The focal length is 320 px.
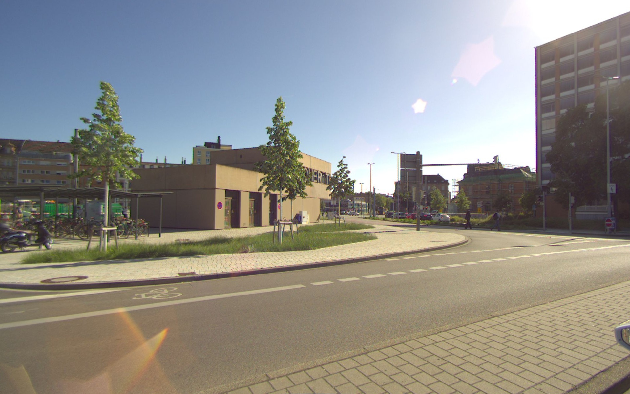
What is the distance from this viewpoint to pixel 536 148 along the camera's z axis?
73.4 m

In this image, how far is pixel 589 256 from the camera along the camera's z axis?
994 centimetres

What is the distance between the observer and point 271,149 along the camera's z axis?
13872 millimetres

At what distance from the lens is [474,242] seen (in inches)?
574

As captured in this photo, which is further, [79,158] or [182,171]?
[182,171]

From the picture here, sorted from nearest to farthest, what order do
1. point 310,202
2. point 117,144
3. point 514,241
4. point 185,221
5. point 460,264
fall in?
point 460,264 < point 117,144 < point 514,241 < point 185,221 < point 310,202

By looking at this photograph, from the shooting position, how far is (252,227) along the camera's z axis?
24.1 meters

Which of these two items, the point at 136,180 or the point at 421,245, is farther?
the point at 136,180

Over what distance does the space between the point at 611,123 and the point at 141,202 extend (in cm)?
5564

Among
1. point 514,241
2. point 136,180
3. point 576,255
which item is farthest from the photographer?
point 136,180

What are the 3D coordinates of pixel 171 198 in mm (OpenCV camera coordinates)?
(-11215, -103, 24869)

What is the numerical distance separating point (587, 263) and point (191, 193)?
2285 centimetres

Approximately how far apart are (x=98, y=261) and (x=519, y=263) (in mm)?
11475

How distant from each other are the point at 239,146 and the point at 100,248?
2386 cm

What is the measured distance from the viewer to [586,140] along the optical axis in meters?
44.9

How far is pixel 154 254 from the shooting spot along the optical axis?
10.7 meters

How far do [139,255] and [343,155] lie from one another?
18.7 metres

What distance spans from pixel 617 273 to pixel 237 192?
22.8 meters

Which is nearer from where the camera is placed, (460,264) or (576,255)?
(460,264)

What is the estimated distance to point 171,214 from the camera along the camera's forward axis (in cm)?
2478

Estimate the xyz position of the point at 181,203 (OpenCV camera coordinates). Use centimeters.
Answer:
(-1029, 32, 2441)

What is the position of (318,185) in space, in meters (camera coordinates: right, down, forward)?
(0.13, -1.67, 39.92)

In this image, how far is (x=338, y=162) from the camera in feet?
86.9
